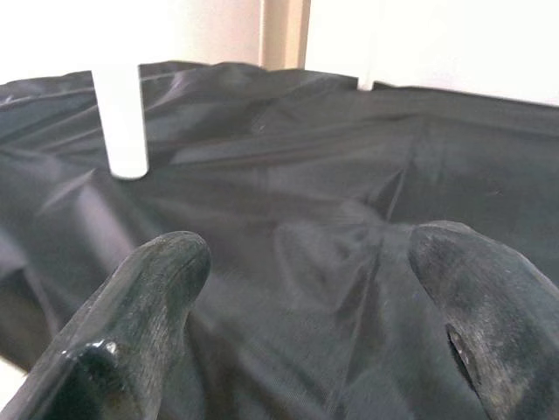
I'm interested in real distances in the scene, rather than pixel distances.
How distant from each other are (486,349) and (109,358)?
0.069m

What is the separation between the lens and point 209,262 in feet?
0.317

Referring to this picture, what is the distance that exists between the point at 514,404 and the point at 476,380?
0.010 m

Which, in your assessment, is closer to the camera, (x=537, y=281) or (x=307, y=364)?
(x=537, y=281)

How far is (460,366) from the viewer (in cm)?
8.0

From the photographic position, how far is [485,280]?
70 mm

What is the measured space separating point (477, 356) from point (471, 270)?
17 millimetres

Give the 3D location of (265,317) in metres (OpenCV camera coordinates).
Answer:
(-0.006, 0.047, 0.150)

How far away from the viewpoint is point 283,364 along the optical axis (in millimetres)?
133

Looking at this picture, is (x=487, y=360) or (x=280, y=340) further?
(x=280, y=340)

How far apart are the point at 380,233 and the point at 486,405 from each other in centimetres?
12.8

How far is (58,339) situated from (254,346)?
0.089 metres

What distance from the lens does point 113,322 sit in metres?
0.060

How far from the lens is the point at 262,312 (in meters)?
0.151

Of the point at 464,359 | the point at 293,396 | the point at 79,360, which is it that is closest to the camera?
the point at 79,360

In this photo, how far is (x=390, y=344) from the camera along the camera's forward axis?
0.138 m

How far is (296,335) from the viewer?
0.470 ft

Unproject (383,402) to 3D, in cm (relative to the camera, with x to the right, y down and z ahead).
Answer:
(3.5, 6.7, 12.0)

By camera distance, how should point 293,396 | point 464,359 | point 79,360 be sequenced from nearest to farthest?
1. point 79,360
2. point 464,359
3. point 293,396

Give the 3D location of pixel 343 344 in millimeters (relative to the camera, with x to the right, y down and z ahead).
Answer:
(25, 55, 140)

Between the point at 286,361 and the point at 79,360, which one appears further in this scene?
the point at 286,361

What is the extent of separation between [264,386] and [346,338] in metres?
0.037

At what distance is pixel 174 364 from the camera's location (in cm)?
7.7
